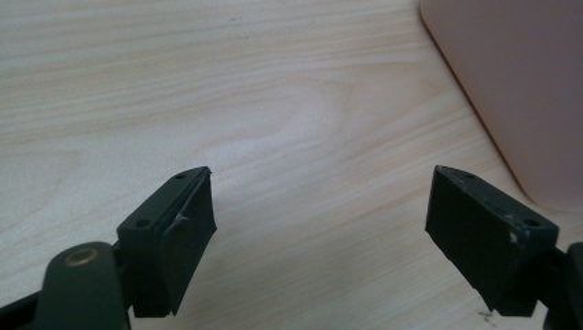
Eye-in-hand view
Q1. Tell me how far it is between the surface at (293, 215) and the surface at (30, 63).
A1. 0.124 m

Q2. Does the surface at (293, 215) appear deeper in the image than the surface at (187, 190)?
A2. yes

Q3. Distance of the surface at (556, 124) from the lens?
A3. 0.132 m

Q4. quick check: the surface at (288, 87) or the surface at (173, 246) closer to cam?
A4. the surface at (173, 246)

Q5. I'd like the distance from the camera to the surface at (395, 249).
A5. 0.138 m

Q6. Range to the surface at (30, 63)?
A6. 0.120 m

